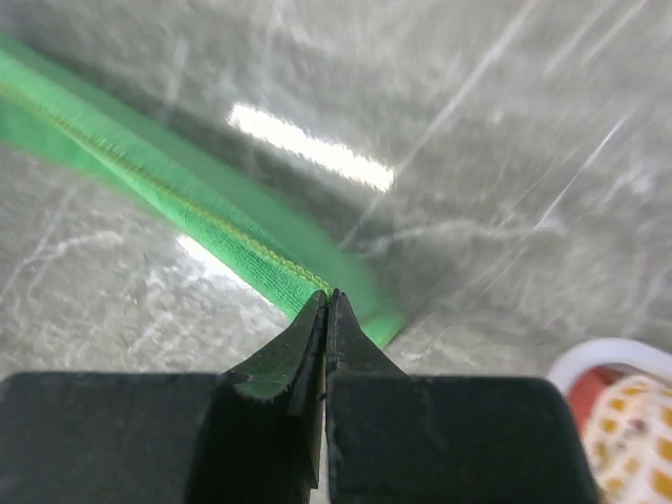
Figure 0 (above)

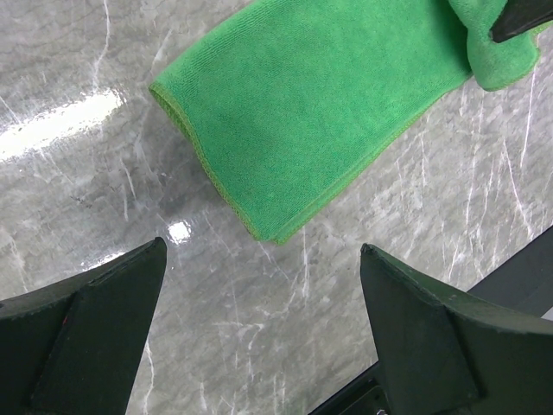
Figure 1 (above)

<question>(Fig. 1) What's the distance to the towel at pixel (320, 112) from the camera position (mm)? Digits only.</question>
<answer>260</answer>
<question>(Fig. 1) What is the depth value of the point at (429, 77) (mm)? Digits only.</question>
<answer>293</answer>
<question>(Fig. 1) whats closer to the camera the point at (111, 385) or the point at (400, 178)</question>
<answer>point at (111, 385)</answer>
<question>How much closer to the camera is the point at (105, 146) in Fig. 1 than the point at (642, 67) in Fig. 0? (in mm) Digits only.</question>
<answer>91</answer>
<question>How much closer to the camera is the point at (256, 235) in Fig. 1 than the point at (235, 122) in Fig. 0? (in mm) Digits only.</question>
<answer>151</answer>
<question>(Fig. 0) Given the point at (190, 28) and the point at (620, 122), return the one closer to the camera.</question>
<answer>point at (620, 122)</answer>
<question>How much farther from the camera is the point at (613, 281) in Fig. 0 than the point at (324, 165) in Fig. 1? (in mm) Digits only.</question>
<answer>49</answer>
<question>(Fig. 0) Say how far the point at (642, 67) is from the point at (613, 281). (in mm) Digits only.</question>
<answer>162</answer>
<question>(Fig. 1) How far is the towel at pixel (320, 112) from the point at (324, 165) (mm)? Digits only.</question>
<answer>41</answer>
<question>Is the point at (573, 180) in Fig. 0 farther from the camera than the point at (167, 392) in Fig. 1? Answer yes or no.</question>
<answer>Yes</answer>
